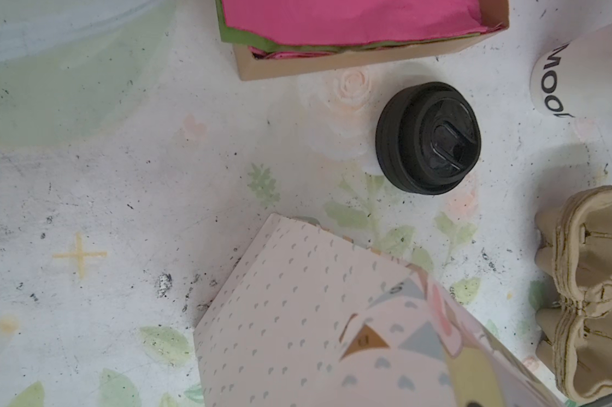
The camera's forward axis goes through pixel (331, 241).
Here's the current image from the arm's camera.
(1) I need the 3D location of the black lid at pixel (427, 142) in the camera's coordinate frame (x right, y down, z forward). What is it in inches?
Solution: 3.4, -2.8, 11.9
